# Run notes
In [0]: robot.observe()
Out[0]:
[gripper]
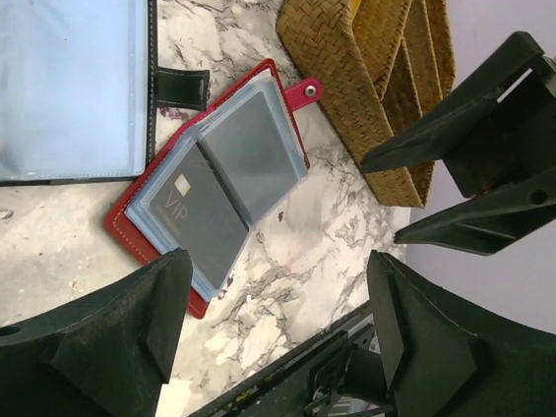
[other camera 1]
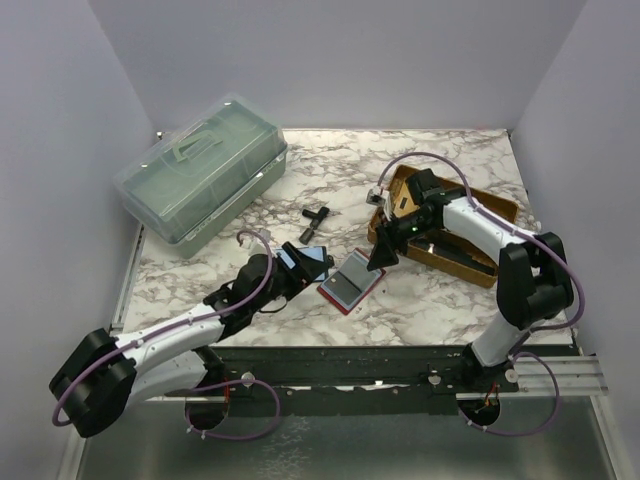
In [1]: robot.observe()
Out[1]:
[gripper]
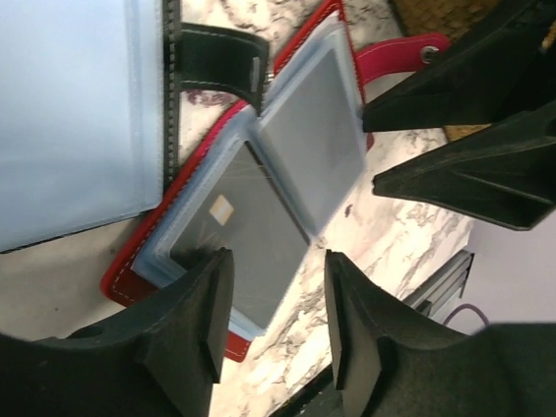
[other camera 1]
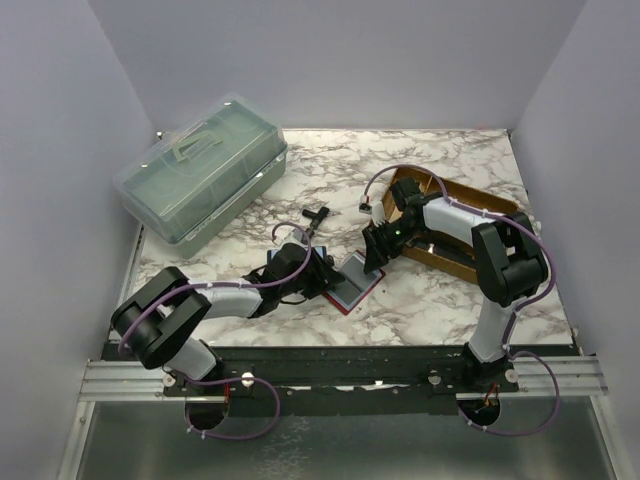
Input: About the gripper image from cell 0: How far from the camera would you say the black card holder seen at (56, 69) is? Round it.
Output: 17 centimeters
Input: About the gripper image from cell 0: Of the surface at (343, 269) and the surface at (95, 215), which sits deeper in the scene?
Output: the surface at (343, 269)
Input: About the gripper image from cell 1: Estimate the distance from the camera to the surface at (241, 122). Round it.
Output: 15 centimeters
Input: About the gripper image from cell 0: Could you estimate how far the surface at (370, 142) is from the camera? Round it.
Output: 40 centimeters
